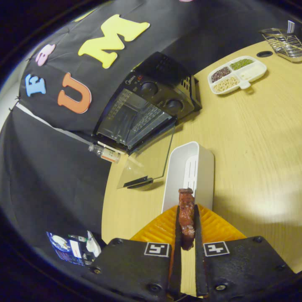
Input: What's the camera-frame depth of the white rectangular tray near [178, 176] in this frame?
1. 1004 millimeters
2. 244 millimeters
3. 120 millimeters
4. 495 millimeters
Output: 2
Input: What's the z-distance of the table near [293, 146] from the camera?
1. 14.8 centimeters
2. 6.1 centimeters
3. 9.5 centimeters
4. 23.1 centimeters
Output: 3
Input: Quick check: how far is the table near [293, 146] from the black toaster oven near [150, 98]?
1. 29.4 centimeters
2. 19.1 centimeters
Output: 1
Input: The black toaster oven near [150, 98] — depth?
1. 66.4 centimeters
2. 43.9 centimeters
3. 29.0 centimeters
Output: 3
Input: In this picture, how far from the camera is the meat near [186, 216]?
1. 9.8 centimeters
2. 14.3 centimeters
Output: 1
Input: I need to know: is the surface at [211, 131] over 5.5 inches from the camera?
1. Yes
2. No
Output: 1
